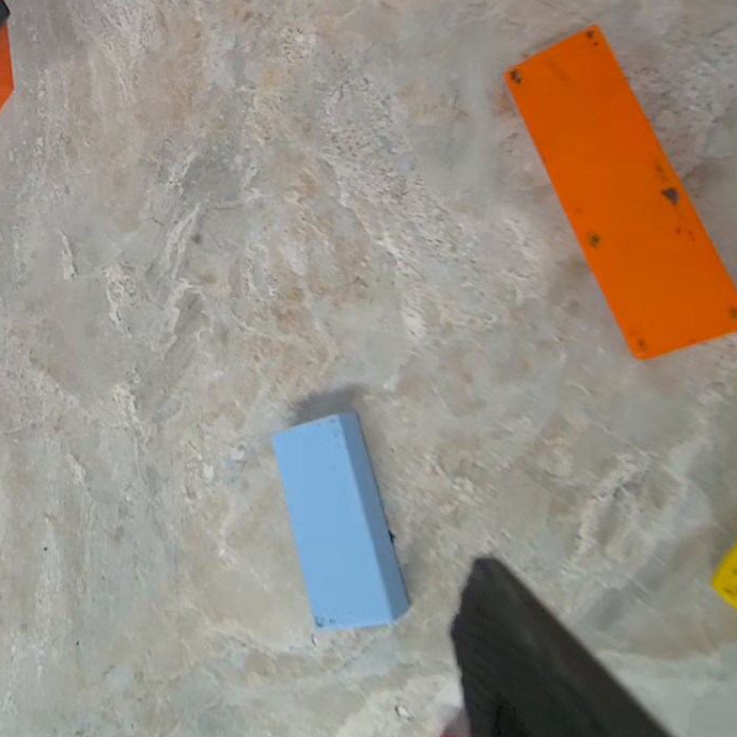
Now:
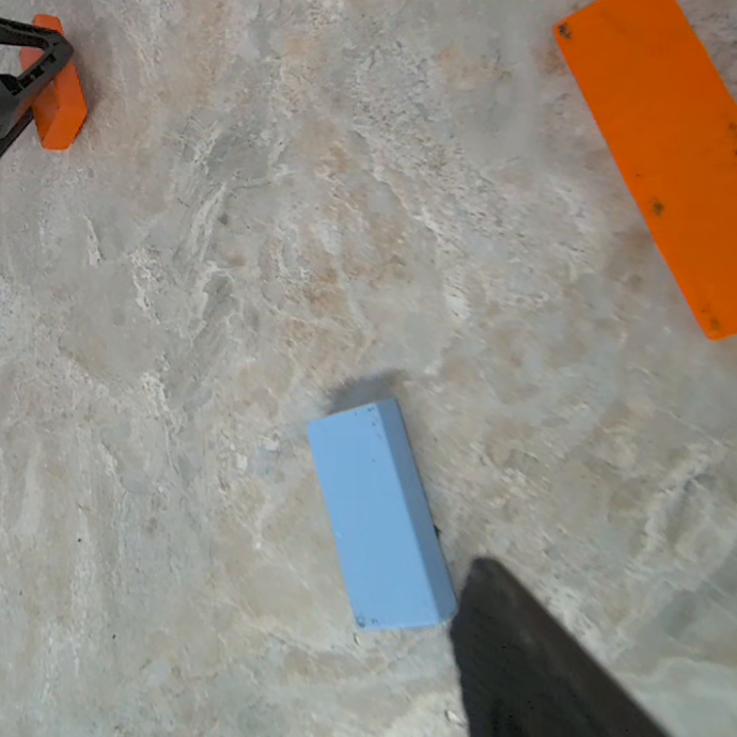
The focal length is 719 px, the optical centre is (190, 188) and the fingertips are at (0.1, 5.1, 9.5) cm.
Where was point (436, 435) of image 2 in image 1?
[392, 446]
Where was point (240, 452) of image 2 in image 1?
[207, 462]
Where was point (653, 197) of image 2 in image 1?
[591, 230]
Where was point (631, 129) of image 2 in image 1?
[572, 168]
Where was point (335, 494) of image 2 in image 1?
[297, 501]
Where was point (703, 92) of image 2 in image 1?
[635, 137]
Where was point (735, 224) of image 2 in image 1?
[660, 257]
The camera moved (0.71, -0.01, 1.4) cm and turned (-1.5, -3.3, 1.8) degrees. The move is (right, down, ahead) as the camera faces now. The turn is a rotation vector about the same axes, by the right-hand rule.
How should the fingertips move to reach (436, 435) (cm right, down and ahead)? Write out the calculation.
In image 1: (392, 446)
Lens distortion: small, but non-square pixels can throw off triangulation
Depth by eye ~ 23.3 cm
Right of the camera ~ 8.0 cm
Down from the camera ~ 7.5 cm
From the fingertips = (right, down, depth) - fingertips = (8.0, 7.5, 23.3) - (0.1, 5.1, 9.5) = (7.9, 2.4, 13.8) cm
Between the fingers? no
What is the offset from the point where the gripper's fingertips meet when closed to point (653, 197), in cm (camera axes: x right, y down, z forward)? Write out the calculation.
In image 1: (591, 230)
Lens distortion: small
Without the rotation = (591, 230) rotated by (1.5, 3.3, -1.8) degrees = (648, 199)
Shift in x = 648 - 653 = -5 px, too small to triangulate
Depth by eye ~ 19.1 cm
Right of the camera = (x - centre x) * depth / focal length = (653 - 190) * 19.1 / 719 = 12.3 cm
Down from the camera = (y - centre y) * depth / focal length = (197 - 188) * 19.1 / 719 = 0.2 cm
From the fingertips = (right, down, depth) - fingertips = (12.3, 0.2, 19.1) - (0.1, 5.1, 9.5) = (12.2, -4.9, 9.6) cm
Between the fingers? no
